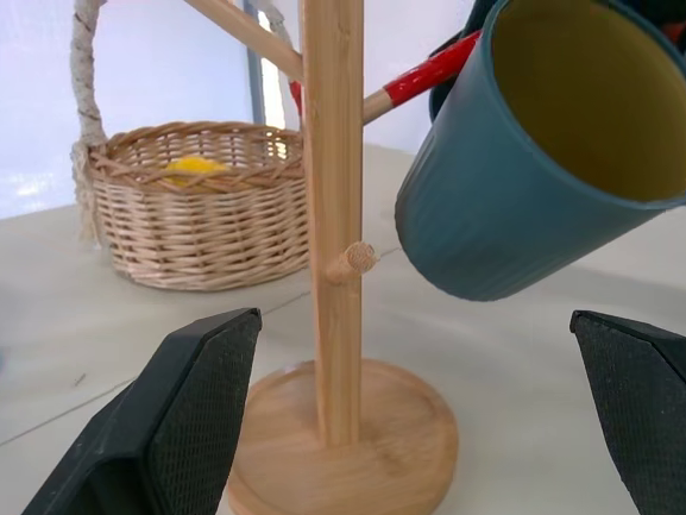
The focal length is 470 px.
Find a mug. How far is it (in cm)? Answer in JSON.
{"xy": [535, 181], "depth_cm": 12.7}
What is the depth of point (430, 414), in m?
0.260
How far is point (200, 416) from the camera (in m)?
0.070
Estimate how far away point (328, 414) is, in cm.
23.0
